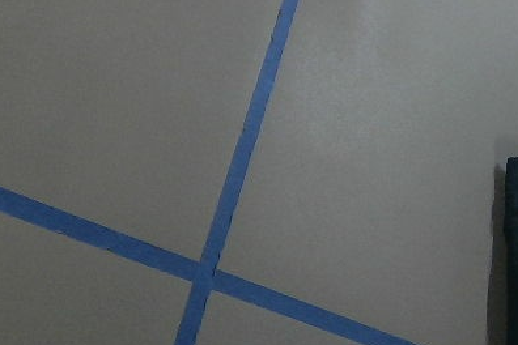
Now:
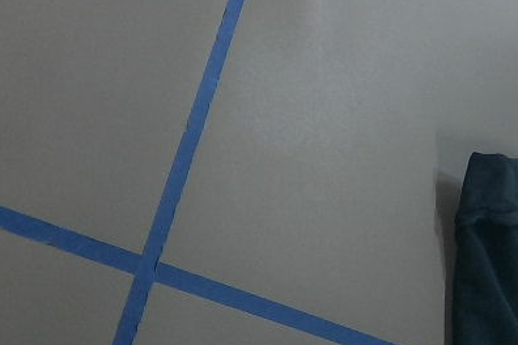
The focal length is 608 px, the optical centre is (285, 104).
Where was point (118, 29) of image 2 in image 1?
[174, 30]
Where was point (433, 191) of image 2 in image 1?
[489, 199]
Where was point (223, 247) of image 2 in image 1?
[279, 255]
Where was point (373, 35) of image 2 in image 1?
[427, 38]
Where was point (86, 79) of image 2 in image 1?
[144, 80]
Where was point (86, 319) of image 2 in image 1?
[145, 327]
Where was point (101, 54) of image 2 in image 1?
[157, 55]
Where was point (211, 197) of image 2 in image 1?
[267, 203]
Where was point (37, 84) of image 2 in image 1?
[95, 85]
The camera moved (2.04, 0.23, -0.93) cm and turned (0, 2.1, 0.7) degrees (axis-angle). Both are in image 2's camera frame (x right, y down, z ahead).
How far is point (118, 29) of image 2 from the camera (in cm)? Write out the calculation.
Same point in image 1: (174, 30)
Lens distortion: small
Without the rotation = (174, 30) rotated by (0, -2.1, -0.7) degrees = (150, 31)
Shift in x = 150 - 118 = 32 px
Pixels from centre = 150 - 285 = -135 px
Depth = (focal length · move right - pixels from centre · move ahead) / shift = (608 · 2.04 - (-135) · (-0.93)) / 32 = (1240.32 - 125.55) / 32 = 1114.77 / 32 = 34.8 cm
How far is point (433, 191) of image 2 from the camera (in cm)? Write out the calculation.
Same point in image 1: (489, 199)
Lens distortion: small
Without the rotation = (489, 199) rotated by (0, -2.1, -0.7) degrees = (466, 196)
Shift in x = 466 - 433 = 33 px
Pixels from centre = 466 - 285 = 181 px
Depth = (focal length · move right - pixels from centre · move ahead) / shift = (608 · 2.04 - 181 · (-0.93)) / 33 = (1240.32 - (-168.33)) / 33 = 1408.65 / 33 = 42.7 cm
